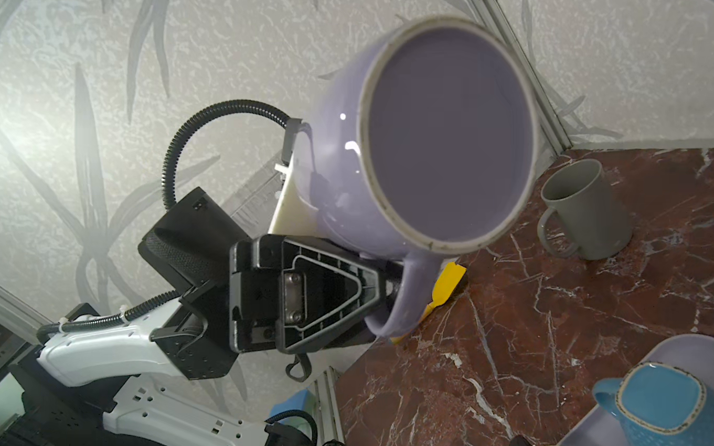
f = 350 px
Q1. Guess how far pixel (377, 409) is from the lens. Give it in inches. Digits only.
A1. 23.4

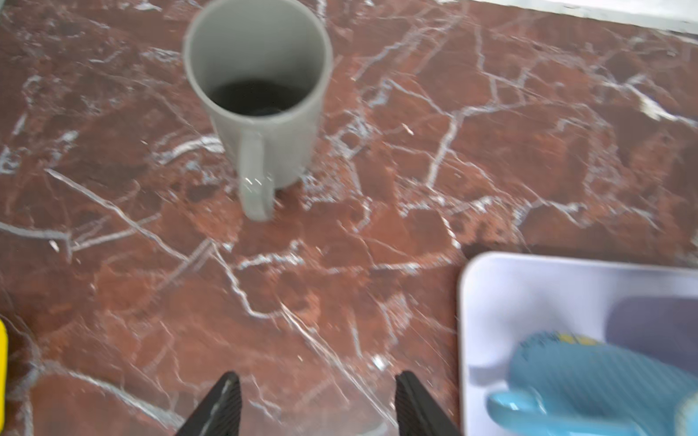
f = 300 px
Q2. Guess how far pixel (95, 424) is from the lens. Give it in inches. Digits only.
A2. 7.9

